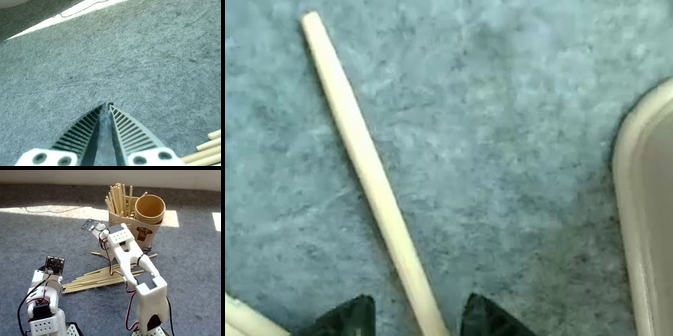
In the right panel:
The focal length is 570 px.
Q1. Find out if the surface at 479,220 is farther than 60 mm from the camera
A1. Yes.

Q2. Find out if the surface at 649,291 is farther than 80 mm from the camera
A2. Yes.

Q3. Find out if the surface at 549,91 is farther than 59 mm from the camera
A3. Yes.

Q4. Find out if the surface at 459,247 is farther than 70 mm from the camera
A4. Yes.

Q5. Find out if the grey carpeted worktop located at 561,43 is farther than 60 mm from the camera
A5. Yes.

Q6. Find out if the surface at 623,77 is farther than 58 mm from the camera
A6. Yes.

